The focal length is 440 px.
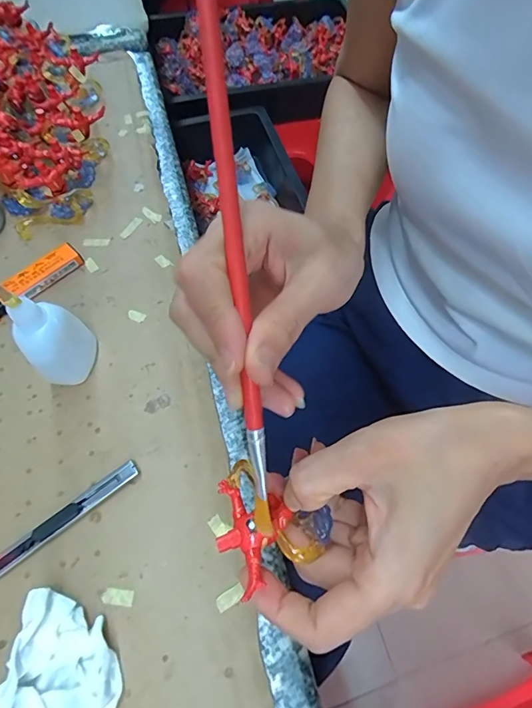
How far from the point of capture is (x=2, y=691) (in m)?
0.232

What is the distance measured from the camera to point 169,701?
0.245 meters

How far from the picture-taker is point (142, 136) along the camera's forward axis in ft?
1.458

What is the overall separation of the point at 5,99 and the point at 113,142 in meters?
0.120

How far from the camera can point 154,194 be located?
40.4cm

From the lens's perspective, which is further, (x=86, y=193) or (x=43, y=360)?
(x=86, y=193)

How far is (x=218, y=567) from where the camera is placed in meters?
0.271

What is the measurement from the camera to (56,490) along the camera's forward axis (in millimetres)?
293

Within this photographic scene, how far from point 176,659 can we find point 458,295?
279 mm

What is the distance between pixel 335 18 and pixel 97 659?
1.093 meters

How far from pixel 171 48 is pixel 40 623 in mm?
973

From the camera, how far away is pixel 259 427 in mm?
189

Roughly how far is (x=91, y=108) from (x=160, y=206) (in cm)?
17.7

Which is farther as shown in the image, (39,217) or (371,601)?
(39,217)

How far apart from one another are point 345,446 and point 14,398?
24.6cm

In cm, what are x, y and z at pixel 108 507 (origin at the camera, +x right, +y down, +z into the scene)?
(-9.6, 9.3, 28.5)

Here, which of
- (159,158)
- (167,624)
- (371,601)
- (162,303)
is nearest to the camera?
(371,601)

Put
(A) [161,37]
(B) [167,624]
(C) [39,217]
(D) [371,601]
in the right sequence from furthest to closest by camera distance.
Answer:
(A) [161,37]
(C) [39,217]
(B) [167,624]
(D) [371,601]

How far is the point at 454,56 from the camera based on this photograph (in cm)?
18.6

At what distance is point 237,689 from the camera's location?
9.71 inches

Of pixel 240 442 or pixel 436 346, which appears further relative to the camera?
pixel 436 346

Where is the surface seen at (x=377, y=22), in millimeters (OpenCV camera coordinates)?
(74, -221, 266)

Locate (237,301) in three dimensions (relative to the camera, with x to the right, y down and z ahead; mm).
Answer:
(-11, -21, 171)
